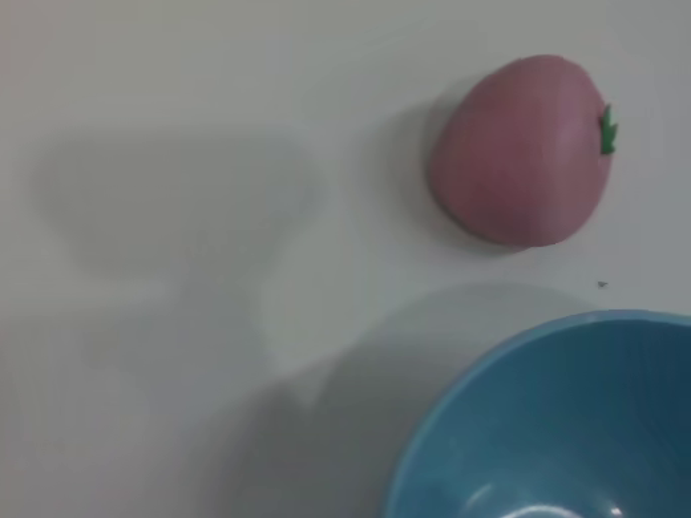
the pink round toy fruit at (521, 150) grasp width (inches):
2.3
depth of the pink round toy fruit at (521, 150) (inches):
10.2
